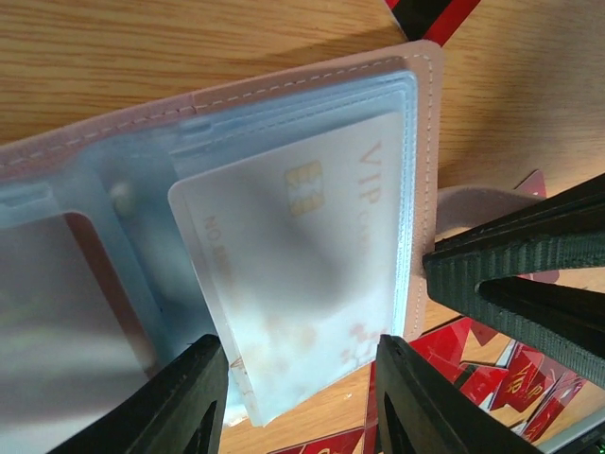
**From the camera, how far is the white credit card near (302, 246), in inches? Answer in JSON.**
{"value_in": 3.5}

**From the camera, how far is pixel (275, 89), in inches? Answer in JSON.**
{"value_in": 2.9}

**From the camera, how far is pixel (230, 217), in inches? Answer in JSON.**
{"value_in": 3.1}

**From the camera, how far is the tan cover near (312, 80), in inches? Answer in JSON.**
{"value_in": 3.0}

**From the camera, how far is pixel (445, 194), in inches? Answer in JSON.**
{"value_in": 4.5}

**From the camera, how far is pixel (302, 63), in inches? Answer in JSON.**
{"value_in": 3.1}

